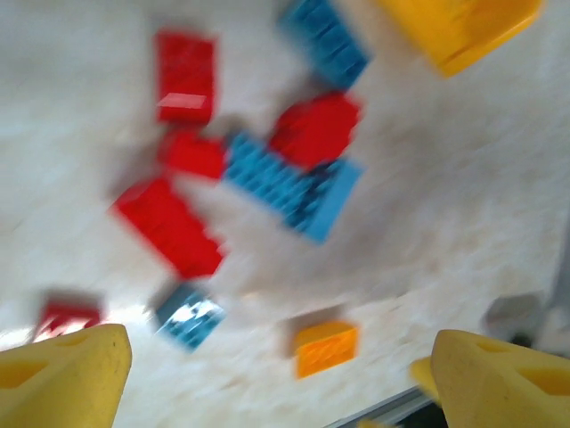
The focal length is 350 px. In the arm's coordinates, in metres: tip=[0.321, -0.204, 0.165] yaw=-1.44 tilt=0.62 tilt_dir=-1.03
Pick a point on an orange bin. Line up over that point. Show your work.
Orange bin: pixel (463, 31)
Going straight down, the gripper lands at: (159, 236)
Offset right in the image ≈ 0.224 m
Offset up in the image ≈ 0.134 m
Image right, in the arm's axes = (cos(yaw), sin(yaw)) = (cos(-1.44), sin(-1.44)) = (0.130, -0.991)
Image up, in the arm's axes = (-sin(yaw), cos(yaw)) = (0.991, 0.130)
Move = offset right · image right + offset up · image up = 0.224 · (0.130, -0.991) + 0.134 · (0.991, 0.130) = (0.162, -0.205) m
Target = tip + move = (0.321, -0.204) + (0.162, -0.205) = (0.483, -0.409) m
Distance to move = √(0.162² + (-0.205)²) = 0.261 m
Lined up before moving (within 0.02 m)? 0.261 ≥ 0.02, so no
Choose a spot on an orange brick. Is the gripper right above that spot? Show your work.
Orange brick: pixel (326, 347)
Going straight down, the gripper lands at: (159, 236)
Offset right in the image ≈ 0.129 m
Offset up in the image ≈ -0.115 m
Image right, in the arm's axes = (cos(yaw), sin(yaw)) = (cos(-1.44), sin(-1.44)) = (0.130, -0.991)
Image up, in the arm's axes = (-sin(yaw), cos(yaw)) = (0.991, 0.130)
Move = offset right · image right + offset up · image up = 0.129 · (0.130, -0.991) + (-0.115) · (0.991, 0.130) = (-0.097, -0.143) m
Target = tip + move = (0.321, -0.204) + (-0.097, -0.143) = (0.224, -0.347) m
Distance to move = √((-0.097)² + (-0.143)²) = 0.173 m
Lined up (within 0.02 m)? 0.173 ≥ 0.02, so no
